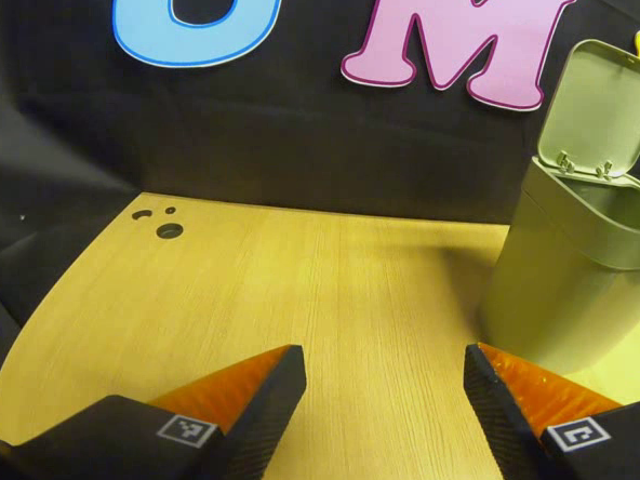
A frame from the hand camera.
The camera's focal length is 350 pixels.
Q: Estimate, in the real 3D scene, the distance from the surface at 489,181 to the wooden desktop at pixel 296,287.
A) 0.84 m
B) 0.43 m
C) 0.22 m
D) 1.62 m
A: B)
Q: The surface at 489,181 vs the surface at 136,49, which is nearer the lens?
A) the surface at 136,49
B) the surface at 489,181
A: A)
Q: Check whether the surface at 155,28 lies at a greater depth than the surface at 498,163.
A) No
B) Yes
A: A)
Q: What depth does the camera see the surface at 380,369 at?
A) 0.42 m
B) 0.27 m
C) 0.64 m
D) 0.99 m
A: A)
